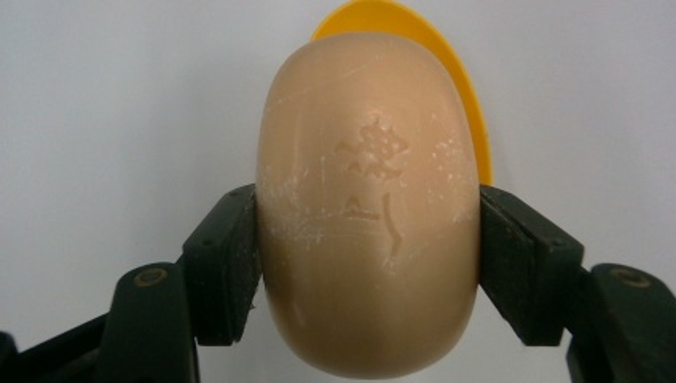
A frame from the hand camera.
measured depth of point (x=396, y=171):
6.9 centimetres.
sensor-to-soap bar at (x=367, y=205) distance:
6.7 centimetres.
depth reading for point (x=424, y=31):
19.7 centimetres.
